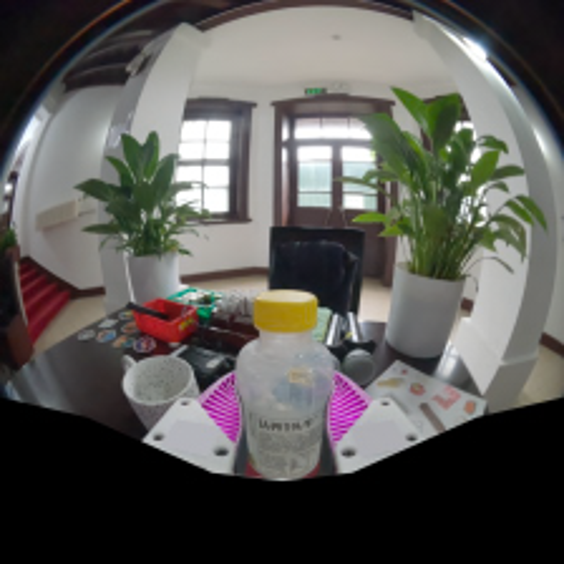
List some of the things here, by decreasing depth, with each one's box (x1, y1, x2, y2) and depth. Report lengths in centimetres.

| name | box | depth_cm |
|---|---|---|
| black office chair | [269, 227, 365, 317] | 81.2 |
| potted green plant | [76, 131, 209, 302] | 49.9 |
| round sticker | [121, 322, 138, 335] | 43.7 |
| red plastic basket | [133, 300, 199, 342] | 40.0 |
| round sticker | [133, 335, 156, 352] | 39.0 |
| round sticker | [96, 330, 116, 342] | 38.7 |
| round sticker | [113, 335, 136, 347] | 38.2 |
| white speckled mug | [121, 355, 199, 428] | 22.9 |
| sticker sheet | [365, 360, 486, 438] | 22.1 |

